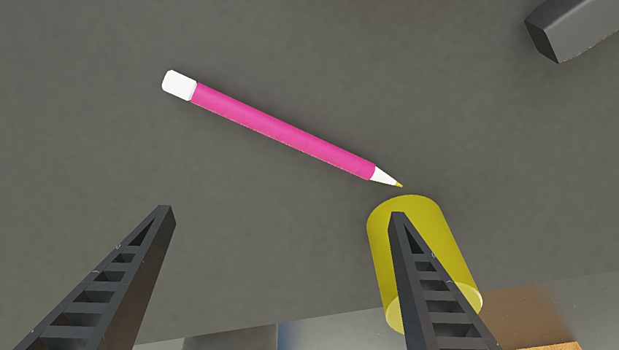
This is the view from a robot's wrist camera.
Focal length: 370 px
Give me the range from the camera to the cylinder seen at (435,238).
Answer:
17 cm from the camera.
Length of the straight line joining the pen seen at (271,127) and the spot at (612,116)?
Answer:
Approximately 16 cm.
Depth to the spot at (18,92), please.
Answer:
Depth: 15 cm.
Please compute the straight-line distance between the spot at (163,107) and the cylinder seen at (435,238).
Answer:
Estimated: 13 cm.
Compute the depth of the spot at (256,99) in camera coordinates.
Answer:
Around 16 cm.
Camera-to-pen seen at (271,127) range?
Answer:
Roughly 16 cm.
